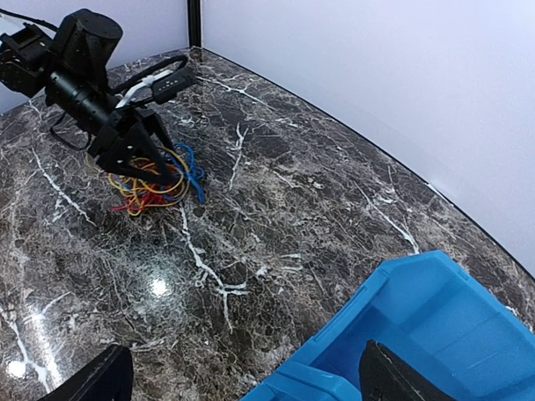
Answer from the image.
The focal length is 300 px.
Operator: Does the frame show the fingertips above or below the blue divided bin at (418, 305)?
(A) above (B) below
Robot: (B)
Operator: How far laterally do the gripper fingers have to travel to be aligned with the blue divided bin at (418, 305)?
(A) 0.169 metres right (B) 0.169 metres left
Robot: (A)
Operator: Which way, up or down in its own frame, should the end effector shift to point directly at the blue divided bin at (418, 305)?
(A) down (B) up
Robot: (A)
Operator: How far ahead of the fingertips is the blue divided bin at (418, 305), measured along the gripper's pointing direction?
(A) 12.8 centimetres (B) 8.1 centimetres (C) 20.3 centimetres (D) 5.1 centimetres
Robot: (A)
